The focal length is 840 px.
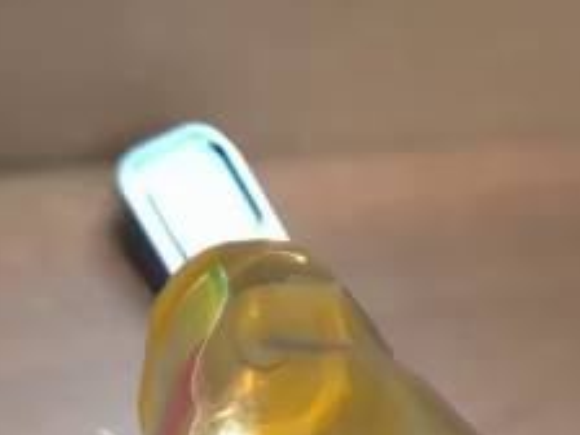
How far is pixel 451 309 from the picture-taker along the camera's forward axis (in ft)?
2.29

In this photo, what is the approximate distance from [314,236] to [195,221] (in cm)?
14.5

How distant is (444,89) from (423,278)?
6.33 inches

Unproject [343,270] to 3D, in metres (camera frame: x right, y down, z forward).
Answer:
(0.044, 0.045, 0.692)

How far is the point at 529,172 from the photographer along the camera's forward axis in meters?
0.81

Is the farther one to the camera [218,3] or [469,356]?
[469,356]

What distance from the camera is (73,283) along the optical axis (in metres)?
0.62

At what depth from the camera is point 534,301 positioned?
72.3 centimetres

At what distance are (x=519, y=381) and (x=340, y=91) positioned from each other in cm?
27.7

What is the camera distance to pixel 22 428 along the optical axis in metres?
0.56

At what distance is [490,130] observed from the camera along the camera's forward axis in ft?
2.61

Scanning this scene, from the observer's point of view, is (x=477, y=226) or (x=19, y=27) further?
(x=477, y=226)

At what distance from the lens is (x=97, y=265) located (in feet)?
2.09

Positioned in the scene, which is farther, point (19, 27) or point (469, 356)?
point (469, 356)

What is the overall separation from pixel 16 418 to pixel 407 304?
31.5 cm

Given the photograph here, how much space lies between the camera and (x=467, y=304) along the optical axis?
0.70 m

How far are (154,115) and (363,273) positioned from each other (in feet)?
0.69

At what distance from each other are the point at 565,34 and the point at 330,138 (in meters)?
0.21

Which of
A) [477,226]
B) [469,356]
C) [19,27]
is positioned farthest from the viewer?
[477,226]

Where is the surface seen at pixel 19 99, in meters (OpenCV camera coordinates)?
(-0.190, -0.081, 0.604)

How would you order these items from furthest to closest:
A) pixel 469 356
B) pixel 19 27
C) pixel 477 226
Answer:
pixel 477 226 → pixel 469 356 → pixel 19 27

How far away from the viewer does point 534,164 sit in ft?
2.68

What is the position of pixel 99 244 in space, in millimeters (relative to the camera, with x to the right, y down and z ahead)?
(-145, 22, 648)
